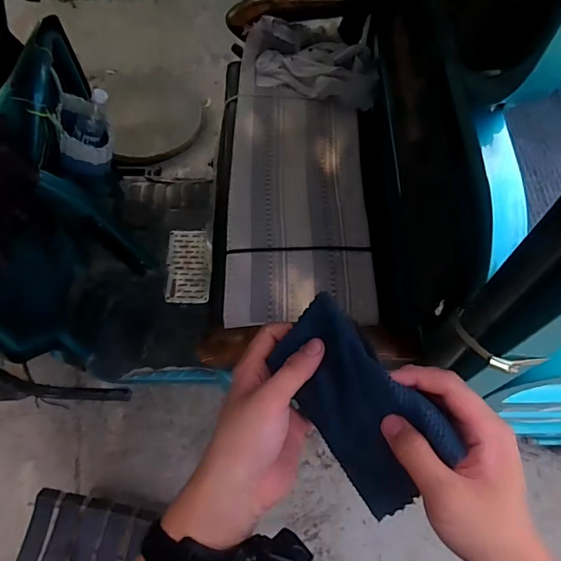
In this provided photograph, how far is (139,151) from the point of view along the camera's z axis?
5.640 ft

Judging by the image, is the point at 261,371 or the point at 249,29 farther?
the point at 249,29

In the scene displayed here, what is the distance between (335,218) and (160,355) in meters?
0.570

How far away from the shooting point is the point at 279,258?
84.7 centimetres

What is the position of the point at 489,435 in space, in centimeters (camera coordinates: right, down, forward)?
(12.7, 9.4, 28.1)

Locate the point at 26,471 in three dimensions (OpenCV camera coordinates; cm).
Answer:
(-68.2, 51.3, 124.2)

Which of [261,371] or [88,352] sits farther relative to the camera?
[88,352]

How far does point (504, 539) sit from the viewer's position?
269 mm

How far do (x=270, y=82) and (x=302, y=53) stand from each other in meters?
0.106

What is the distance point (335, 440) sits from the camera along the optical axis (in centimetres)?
36.4

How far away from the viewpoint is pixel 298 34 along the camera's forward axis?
1061 millimetres

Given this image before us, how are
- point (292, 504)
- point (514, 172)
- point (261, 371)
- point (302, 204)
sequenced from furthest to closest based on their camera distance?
point (292, 504) → point (302, 204) → point (514, 172) → point (261, 371)

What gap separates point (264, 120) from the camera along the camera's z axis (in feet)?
3.272

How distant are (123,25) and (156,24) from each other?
0.470 feet

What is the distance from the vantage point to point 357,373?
0.318 m

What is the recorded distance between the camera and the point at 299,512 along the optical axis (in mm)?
1272

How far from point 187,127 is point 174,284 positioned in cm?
87.2

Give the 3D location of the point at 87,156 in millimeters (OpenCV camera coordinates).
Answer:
(-420, -270, 1004)

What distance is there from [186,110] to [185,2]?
2.178ft

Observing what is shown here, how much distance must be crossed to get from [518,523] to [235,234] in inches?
27.24

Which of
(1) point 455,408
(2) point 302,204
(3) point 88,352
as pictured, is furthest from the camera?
(3) point 88,352

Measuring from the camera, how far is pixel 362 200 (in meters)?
0.906

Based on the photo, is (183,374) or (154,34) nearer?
(183,374)
